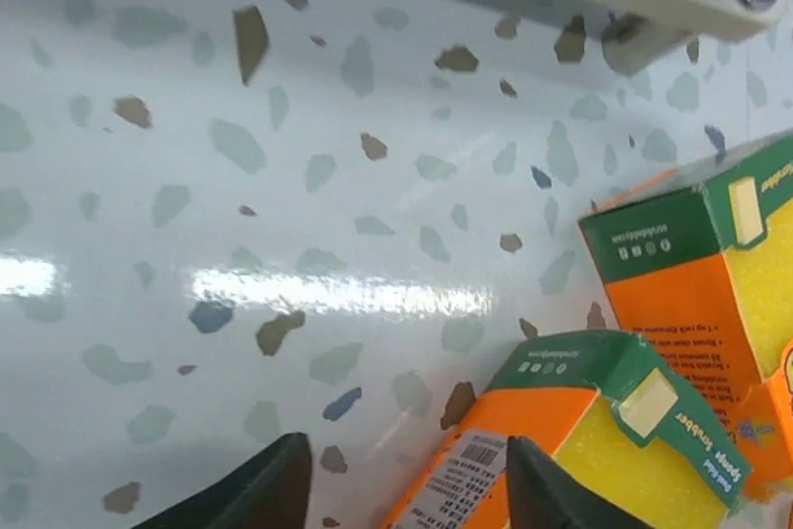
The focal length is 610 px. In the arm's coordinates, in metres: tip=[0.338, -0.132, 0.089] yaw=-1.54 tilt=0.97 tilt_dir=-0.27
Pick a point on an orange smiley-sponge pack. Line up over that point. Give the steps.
Orange smiley-sponge pack: pixel (730, 262)
Where the gripper would land: (335, 430)
Gap right in the picture ≈ 0.116 m
Gap up in the picture ≈ 0.057 m
Picture right, in the arm's axes = (cos(yaw), sin(yaw)) = (cos(-1.54), sin(-1.54)) = (0.031, -1.000)
Picture up, in the arm's axes = (-sin(yaw), cos(yaw)) = (1.000, 0.031)
Move = gap right × picture right + gap up × picture up = 0.116 × (0.031, -1.000) + 0.057 × (1.000, 0.031) = (0.061, -0.114) m
New position = tip + move = (0.338, -0.132) + (0.061, -0.114) = (0.399, -0.246) m
Length of the move = √(0.061² + (-0.114)²) = 0.129 m
Lined up to begin with (within 0.02 m)? 0.129 ≥ 0.02, so no
